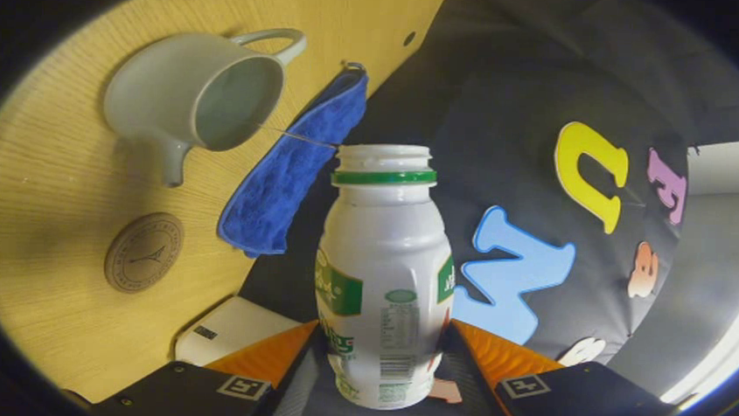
If I'm looking through this camera, how far away is the white box near (226, 329) in inches?
=> 12.9
What's the distance to the surface at (526, 111) from the camera position in inches?
=> 22.2
Between the surface at (402, 246) and the white box near (226, 329), how far is it in inches?
=> 15.3
Estimate how far the round brown coaster near (143, 252) lies from the surface at (407, 164) in the physical scene. Give it in inches.
=> 9.5
What's the as-the-crow-flies distance from the surface at (526, 111) to the surface at (379, 280) in inches?
=> 28.2
